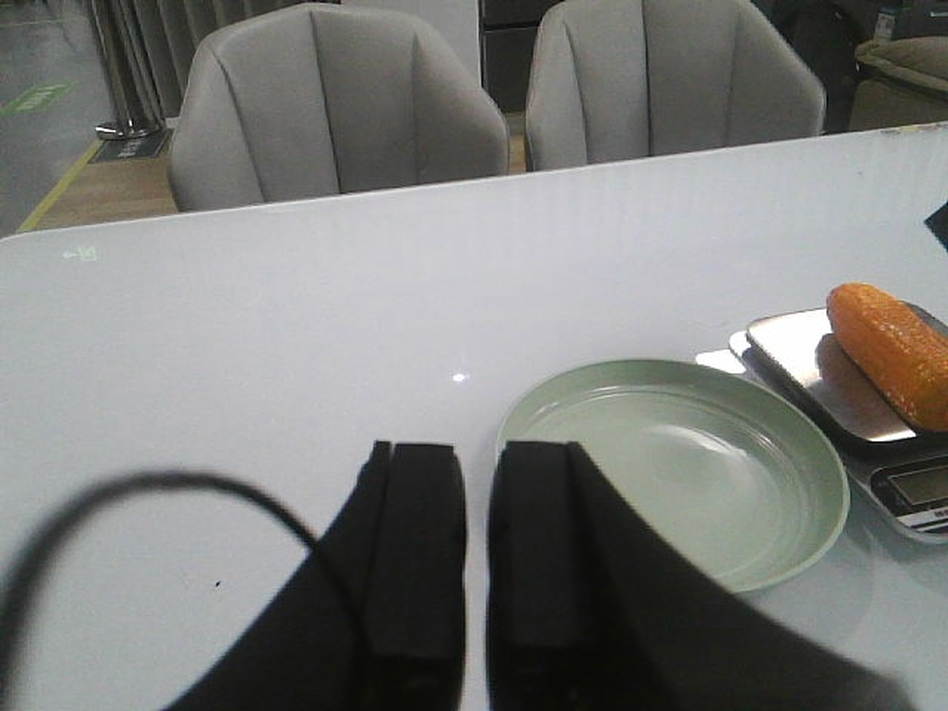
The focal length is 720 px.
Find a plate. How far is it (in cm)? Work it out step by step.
Pixel: (716, 459)
Edge pixels: (561, 375), (833, 541)
Size in the image = √((833 - 561)² + (541 - 375)²) = 319 px
Physical size ≈ 19.5 cm
Distance from the camera = focal length × physical size / size in the image = 720 × 19.5 / 319 = 44.0 cm
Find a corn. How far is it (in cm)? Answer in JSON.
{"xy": [893, 347], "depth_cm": 43.5}
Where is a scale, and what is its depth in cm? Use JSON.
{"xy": [788, 351], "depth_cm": 49.3}
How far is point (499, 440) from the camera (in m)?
0.452
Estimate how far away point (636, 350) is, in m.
0.573
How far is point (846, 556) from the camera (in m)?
0.394
